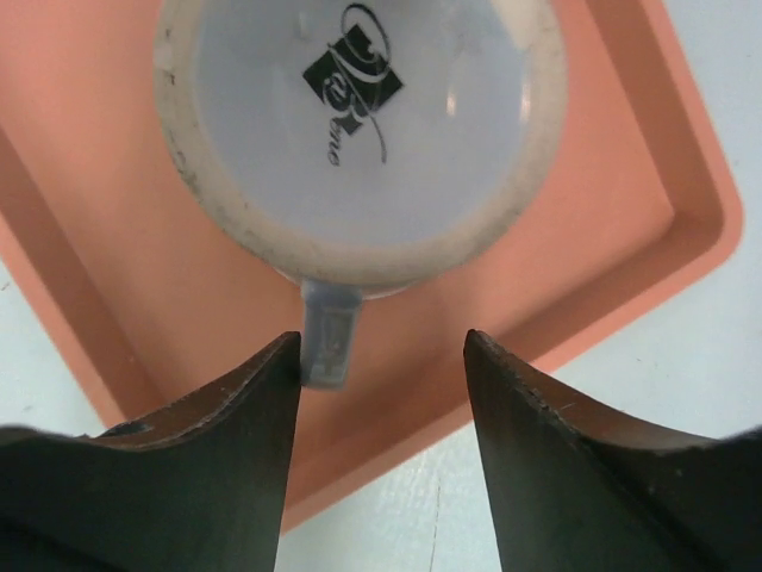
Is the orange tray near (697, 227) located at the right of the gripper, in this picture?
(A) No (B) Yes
(B) Yes
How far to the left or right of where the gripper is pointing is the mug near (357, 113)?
left: 4mm
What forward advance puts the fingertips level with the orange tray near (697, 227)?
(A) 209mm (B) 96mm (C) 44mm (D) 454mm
(C) 44mm
